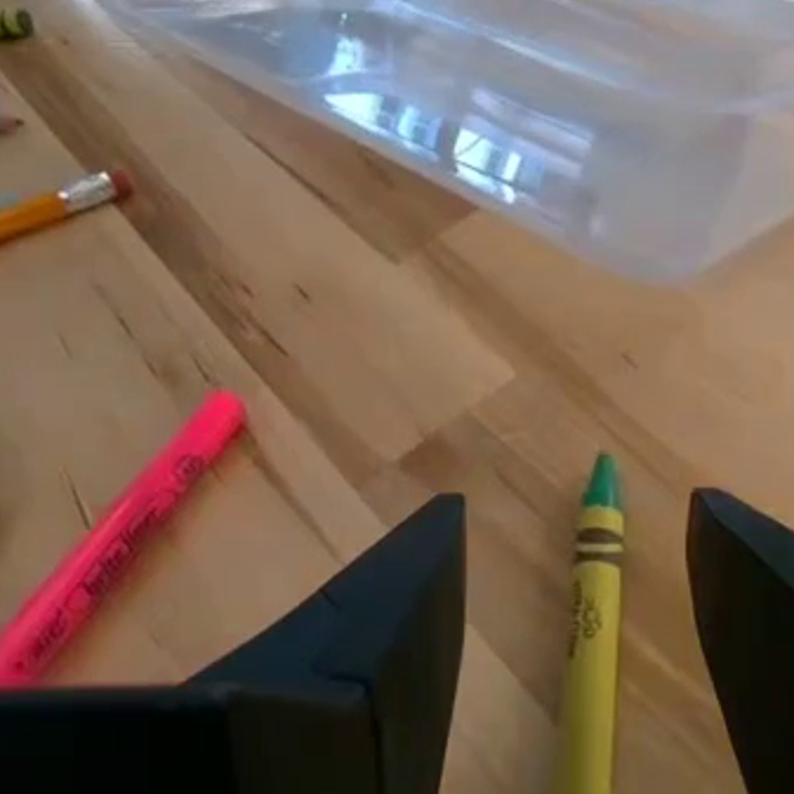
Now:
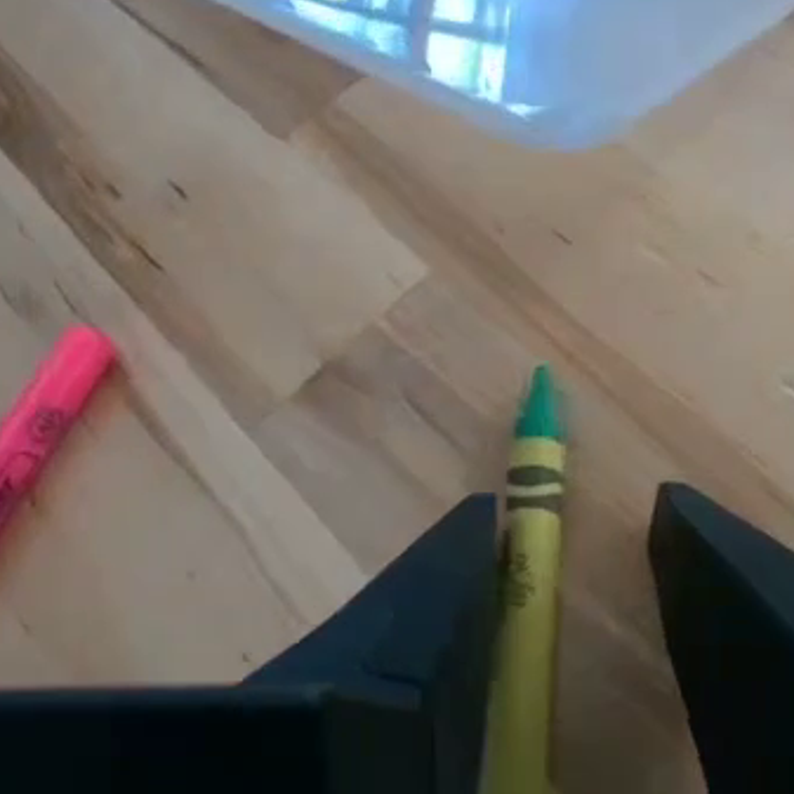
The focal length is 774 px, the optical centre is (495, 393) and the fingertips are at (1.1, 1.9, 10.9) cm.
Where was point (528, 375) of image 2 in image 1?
[594, 459]
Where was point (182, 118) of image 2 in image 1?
[307, 238]
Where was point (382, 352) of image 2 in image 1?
[474, 434]
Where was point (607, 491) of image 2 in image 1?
[663, 557]
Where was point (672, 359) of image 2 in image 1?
[714, 458]
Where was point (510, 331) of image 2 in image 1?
[581, 426]
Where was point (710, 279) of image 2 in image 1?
[745, 398]
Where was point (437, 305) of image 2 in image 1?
[521, 401]
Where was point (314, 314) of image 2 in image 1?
[416, 400]
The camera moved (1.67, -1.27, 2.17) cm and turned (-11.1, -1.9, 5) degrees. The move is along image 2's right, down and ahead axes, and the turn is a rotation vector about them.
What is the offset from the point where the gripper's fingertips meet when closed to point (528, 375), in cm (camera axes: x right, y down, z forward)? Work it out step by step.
Match in image 1: (594, 459)
Lens distortion: small
With the camera's turn undone = (594, 459) rotated by (11.1, 1.9, -5) degrees = (619, 299)
Parallax in x = 619 - 528 = 91 px
Pixels from centre = 619 - 495 = 124 px
Depth = (focal length * move right - pixels from centre * move ahead) / parallax = (774 * 1.67 - 124 * 2.17) / 91 = (1292.58 - 269.08) / 91 = 1023.5 / 91 = 11.2 cm
Right of the camera = (x - centre x) * depth / focal length = (528 - 495) * 11.2 / 774 = 0.5 cm
Down from the camera = (y - centre y) * depth / focal length = (375 - 393) * 11.2 / 774 = -0.3 cm
Offset = (right, down, depth) - fingertips = (0.5, -0.3, 11.2) - (1.1, 1.9, 10.9) = (-0.6, -2.2, 0.3) cm
Between the fingers? no
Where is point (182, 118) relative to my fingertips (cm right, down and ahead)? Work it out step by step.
Match in image 1: (307, 238)
Lens distortion: small
With the camera's turn undone = (307, 238) rotated by (11.1, 1.9, -5) degrees = (304, 93)
Parallax in x = 304 - 182 = 122 px
Pixels from centre = 304 - 495 = -191 px
Depth = (focal length * move right - pixels from centre * move ahead) / parallax = (774 * 1.67 - (-191) * 2.17) / 122 = (1292.58 - (-414.47)) / 122 = 1707.05 / 122 = 14.0 cm
Right of the camera = (x - centre x) * depth / focal length = (182 - 495) * 14.0 / 774 = -5.7 cm
Down from the camera = (y - centre y) * depth / focal length = (118 - 393) * 14.0 / 774 = -5.0 cm
Offset = (right, down, depth) - fingertips = (-5.7, -5.0, 14.0) - (1.1, 1.9, 10.9) = (-6.8, -6.9, 3.1) cm
Between the fingers? no
